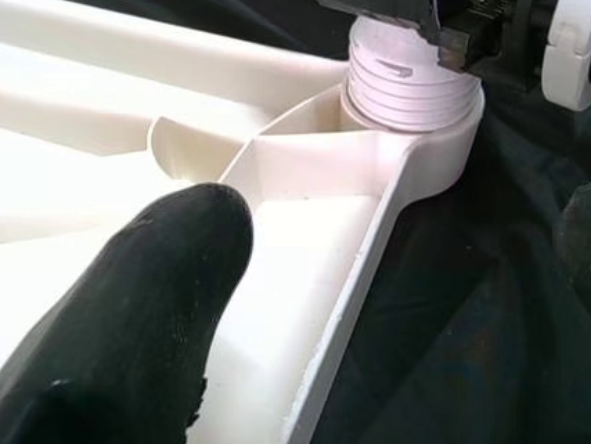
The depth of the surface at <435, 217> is 213 mm.
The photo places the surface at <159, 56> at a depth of 263 mm.
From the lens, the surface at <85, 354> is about 61 mm away.
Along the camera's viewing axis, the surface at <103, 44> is 273 mm out.
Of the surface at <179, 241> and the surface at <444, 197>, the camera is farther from the surface at <444, 197>.
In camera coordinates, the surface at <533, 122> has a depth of 245 mm.
